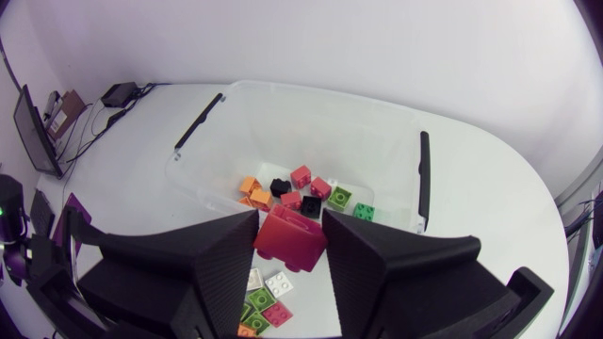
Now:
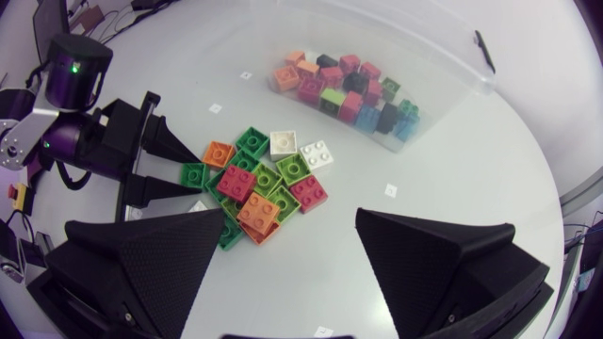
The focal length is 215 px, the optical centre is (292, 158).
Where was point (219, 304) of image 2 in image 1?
out of view
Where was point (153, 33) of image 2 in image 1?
[125, 145]
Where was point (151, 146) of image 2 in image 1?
hidden
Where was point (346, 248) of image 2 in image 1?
out of view
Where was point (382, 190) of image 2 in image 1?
hidden
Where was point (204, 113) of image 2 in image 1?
hidden
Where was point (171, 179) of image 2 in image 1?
hidden
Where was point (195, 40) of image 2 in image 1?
[162, 159]
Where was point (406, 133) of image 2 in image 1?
hidden
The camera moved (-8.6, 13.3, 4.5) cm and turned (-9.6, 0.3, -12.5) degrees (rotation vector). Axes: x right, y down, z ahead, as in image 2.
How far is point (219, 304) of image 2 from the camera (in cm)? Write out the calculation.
Match in image 1: out of view, so can't triangulate
Depth ≈ 19.1 cm
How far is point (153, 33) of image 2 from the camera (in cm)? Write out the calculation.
Match in image 1: (125, 145)
Lens distortion: too large to triangulate
Depth ≈ 46.0 cm
